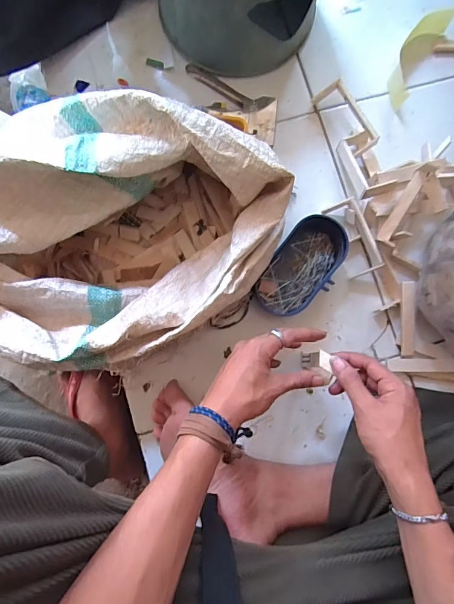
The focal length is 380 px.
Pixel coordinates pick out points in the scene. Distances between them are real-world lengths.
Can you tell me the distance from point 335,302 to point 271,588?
14.03 inches

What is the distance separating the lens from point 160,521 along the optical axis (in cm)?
30.6

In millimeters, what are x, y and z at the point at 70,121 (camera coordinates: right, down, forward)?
(-183, -212, 443)

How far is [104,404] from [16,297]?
205mm

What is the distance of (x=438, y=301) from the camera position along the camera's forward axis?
476 mm

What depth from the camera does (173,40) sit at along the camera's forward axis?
590 mm

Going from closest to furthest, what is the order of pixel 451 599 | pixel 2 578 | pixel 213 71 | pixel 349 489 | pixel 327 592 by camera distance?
pixel 2 578 < pixel 451 599 < pixel 327 592 < pixel 349 489 < pixel 213 71

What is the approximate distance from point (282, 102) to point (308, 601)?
0.636 meters

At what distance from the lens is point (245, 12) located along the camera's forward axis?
49.3 cm

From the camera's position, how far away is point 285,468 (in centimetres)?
49.8

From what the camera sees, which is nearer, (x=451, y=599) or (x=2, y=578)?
(x=2, y=578)

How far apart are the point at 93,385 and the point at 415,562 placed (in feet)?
1.502

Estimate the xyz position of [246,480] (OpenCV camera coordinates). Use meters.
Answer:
(0.024, 0.222, 0.471)

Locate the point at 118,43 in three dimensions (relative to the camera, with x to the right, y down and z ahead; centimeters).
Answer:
(-17.1, -40.7, 59.5)

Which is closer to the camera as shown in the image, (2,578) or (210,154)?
(2,578)

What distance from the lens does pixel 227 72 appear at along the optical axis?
0.592 meters

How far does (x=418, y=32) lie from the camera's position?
58.3 cm

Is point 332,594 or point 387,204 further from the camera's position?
point 387,204

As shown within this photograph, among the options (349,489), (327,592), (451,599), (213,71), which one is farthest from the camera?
(213,71)

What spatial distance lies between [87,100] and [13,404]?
1.186ft

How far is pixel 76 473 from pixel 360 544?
30.8 cm

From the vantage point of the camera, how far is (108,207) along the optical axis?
1.527 ft

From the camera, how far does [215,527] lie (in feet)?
1.271
